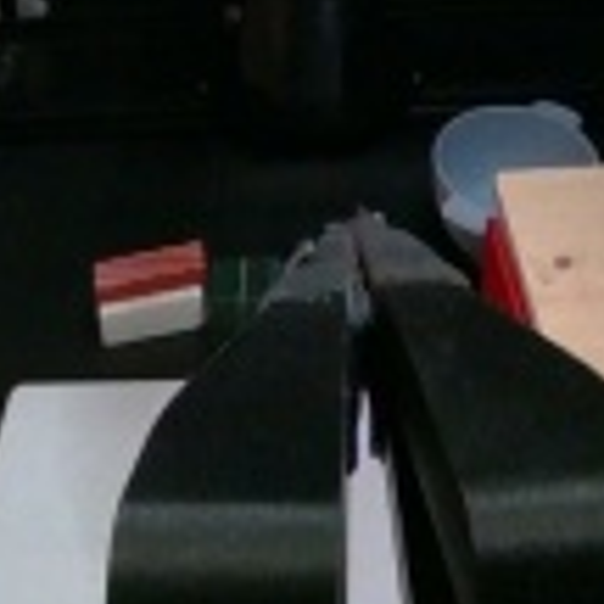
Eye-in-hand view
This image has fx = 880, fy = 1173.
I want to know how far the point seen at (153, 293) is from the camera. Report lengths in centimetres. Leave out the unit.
60.8

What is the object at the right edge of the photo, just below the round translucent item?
A light wooden board or block

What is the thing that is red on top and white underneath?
It is a small two-coloured block-like piece, but exactly what it is isn't clear.

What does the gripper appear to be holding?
Nothing that can be seen

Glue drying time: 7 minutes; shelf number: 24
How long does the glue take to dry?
7 minutes

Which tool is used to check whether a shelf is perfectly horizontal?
A spirit level

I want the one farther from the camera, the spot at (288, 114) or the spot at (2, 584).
spot at (288, 114)

